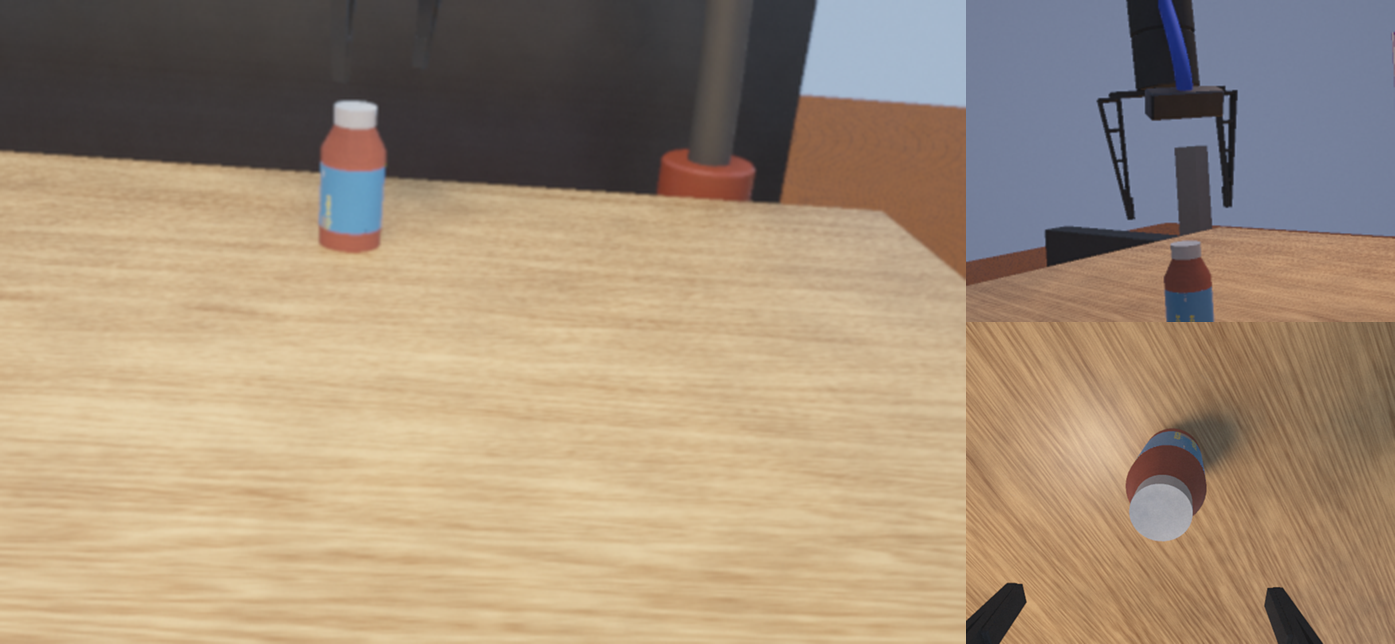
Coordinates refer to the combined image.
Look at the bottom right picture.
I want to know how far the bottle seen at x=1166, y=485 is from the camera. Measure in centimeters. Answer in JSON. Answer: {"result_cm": 12.7}
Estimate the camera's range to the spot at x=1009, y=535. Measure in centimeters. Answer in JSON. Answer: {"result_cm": 26.0}
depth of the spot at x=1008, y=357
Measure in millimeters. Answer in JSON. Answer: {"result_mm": 208}
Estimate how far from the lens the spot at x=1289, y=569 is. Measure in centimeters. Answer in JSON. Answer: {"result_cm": 26.5}
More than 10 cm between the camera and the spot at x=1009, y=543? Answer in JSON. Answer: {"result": true}
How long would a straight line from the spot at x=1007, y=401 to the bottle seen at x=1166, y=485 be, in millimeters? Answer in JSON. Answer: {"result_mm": 171}
